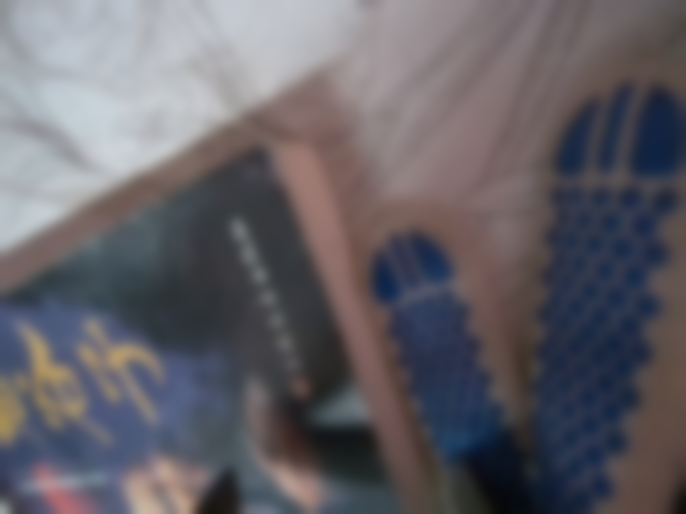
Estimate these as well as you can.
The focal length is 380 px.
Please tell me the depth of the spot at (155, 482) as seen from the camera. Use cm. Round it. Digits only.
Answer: 13
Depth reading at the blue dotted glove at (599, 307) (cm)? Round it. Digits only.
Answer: 6
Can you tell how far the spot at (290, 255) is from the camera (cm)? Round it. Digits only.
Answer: 8
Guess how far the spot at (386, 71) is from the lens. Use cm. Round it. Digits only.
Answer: 8
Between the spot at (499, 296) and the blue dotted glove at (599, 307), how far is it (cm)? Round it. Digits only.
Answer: 2
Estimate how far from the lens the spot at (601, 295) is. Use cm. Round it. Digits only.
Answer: 6
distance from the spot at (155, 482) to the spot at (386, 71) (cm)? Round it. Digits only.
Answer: 14
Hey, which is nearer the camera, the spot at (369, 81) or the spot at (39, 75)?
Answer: spot at (369, 81)
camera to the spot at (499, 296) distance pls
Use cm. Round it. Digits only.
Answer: 8
